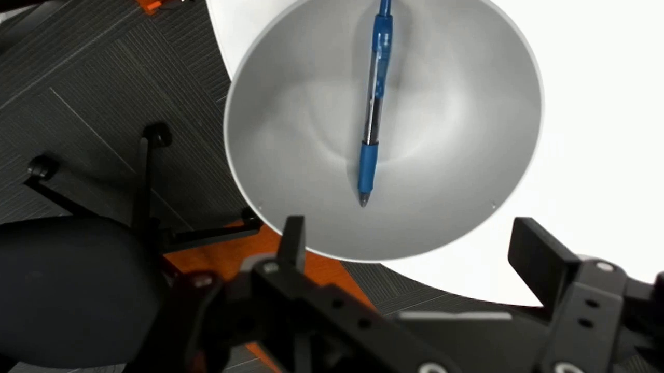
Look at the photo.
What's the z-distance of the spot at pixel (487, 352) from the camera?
The camera is 8.4 cm from the spot at pixel (487, 352).
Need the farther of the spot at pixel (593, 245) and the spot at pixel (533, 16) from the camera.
Farther: the spot at pixel (593, 245)
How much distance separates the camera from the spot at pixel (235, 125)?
Roughly 21.4 cm from the viewpoint.
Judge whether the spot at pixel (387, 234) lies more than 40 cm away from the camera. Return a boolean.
false
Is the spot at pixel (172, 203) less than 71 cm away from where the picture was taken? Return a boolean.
false
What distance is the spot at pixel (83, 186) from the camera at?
Around 134.0 cm.
